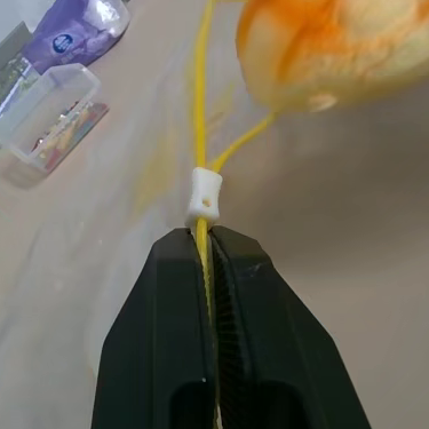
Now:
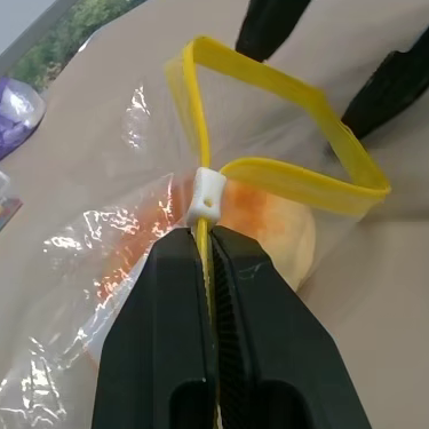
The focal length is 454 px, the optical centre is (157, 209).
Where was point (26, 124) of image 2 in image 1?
[111, 32]
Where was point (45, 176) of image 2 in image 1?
[134, 82]
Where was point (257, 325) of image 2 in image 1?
on the gripper
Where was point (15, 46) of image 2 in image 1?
out of view
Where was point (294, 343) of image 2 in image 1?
on the gripper
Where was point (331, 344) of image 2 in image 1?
on the gripper
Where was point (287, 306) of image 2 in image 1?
on the gripper
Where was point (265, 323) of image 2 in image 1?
on the gripper
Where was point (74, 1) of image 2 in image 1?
out of view
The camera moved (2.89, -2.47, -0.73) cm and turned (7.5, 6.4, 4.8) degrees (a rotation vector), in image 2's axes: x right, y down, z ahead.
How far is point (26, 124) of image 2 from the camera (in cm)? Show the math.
In image 1: (111, 32)
Lens distortion: small
Without the rotation = (111, 32) rotated by (-7.5, -6.4, -4.8) degrees = (50, 101)
Shift in x = 50 - 26 = 24 px
Pixels from centre = 50 - 157 = -107 px
Depth = (focal length * move right - pixels from centre * move ahead) / shift = (454 * 2.89 - (-107) * (-0.73)) / 24 = (1312.06 - 78.11) / 24 = 1233.95 / 24 = 51.4 cm
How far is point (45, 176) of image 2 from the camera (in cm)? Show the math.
In image 1: (134, 82)
Lens distortion: small
Without the rotation = (134, 82) rotated by (-7.5, -6.4, -4.8) degrees = (76, 147)
Shift in x = 76 - 45 = 31 px
Pixels from centre = 76 - 157 = -81 px
Depth = (focal length * move right - pixels from centre * move ahead) / shift = (454 * 2.89 - (-81) * (-0.73)) / 31 = (1312.06 - 59.13) / 31 = 1252.93 / 31 = 40.4 cm
